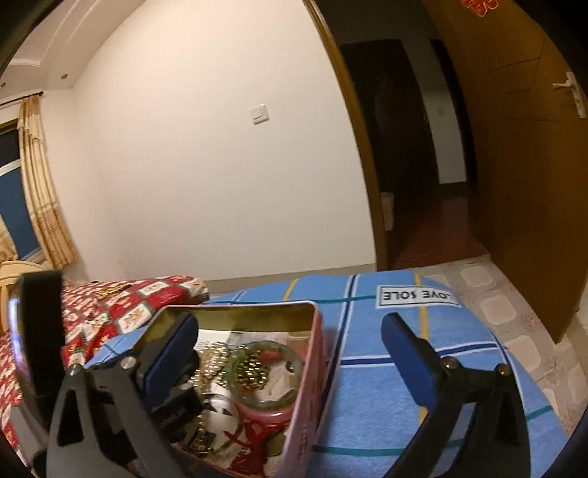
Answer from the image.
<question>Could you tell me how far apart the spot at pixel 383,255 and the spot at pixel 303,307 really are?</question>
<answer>Roughly 1146 millimetres in a straight line.</answer>
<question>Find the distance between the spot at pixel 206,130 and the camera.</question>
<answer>Somewhere near 1086 millimetres.</answer>
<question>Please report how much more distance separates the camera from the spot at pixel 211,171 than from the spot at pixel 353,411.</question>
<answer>The spot at pixel 211,171 is 1066 millimetres farther back.</answer>
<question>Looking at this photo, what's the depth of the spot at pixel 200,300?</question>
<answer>Approximately 508 millimetres.</answer>
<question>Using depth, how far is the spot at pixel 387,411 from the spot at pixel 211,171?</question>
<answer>approx 1321 millimetres</answer>
